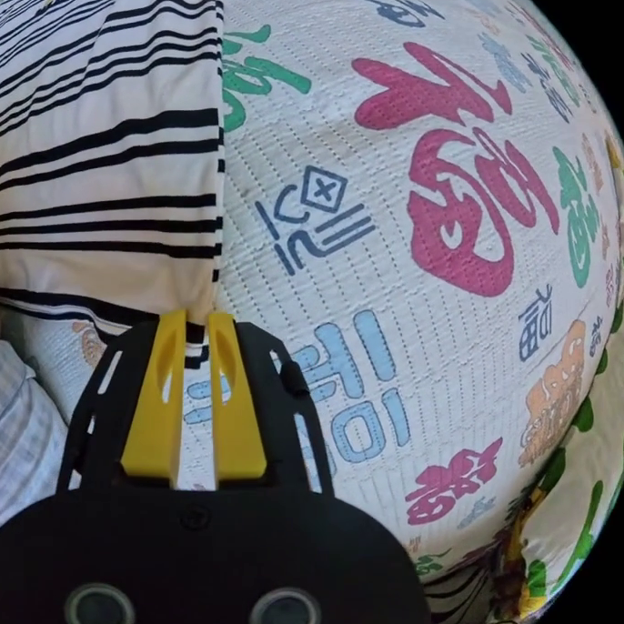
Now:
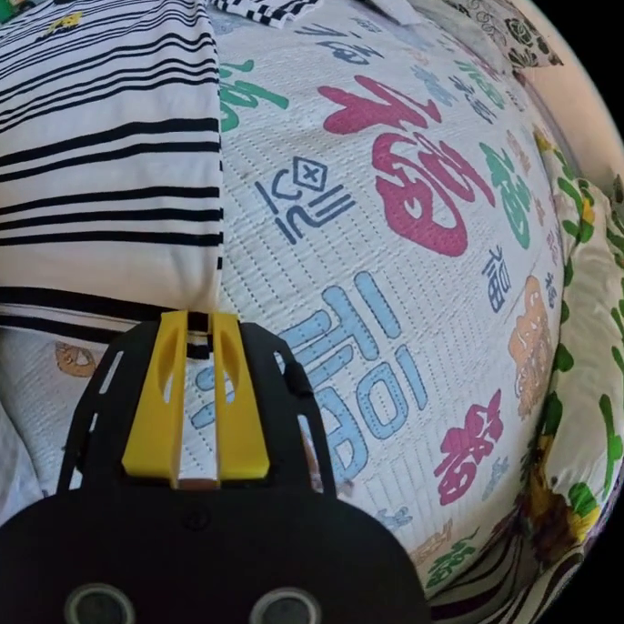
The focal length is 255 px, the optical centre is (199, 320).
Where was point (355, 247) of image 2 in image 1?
[363, 282]
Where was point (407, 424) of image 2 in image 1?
[381, 455]
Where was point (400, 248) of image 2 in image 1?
[420, 285]
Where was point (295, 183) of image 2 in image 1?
[303, 202]
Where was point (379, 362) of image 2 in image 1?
[362, 400]
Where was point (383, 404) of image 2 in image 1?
[358, 435]
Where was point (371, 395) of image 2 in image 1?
[347, 427]
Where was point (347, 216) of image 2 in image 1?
[362, 245]
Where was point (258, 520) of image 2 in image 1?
on the gripper
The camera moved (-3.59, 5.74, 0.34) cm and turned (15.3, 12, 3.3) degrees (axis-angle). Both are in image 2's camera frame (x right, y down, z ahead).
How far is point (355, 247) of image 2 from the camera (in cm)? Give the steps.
Match in image 1: (363, 282)
Lens distortion: too large to triangulate
Depth ≈ 14.3 cm
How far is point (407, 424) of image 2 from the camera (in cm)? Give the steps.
Match in image 1: (381, 455)
Lens distortion: too large to triangulate
Depth ≈ 13.7 cm
